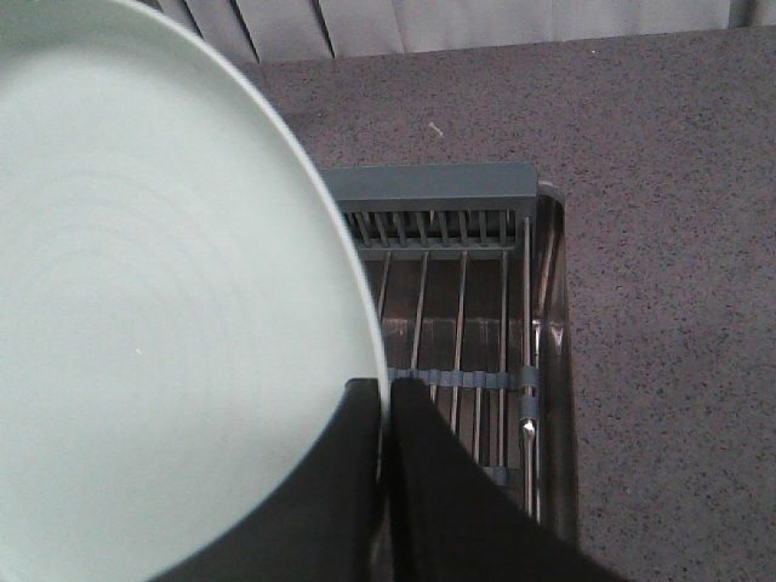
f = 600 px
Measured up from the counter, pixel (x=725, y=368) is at 0.0in.
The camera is 14.2in above the counter.
